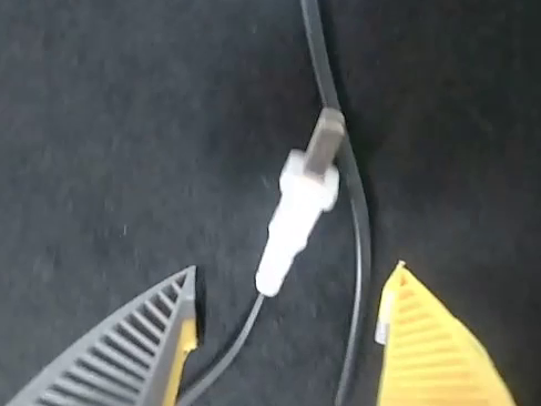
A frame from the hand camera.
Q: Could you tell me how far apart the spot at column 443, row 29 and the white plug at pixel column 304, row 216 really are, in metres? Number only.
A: 0.062
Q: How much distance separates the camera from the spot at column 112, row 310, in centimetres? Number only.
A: 16.1
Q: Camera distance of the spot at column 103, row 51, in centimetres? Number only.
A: 14.2
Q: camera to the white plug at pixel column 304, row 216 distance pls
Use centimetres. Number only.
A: 13.9
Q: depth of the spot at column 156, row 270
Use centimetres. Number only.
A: 15.7
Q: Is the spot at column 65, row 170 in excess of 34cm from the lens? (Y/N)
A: N
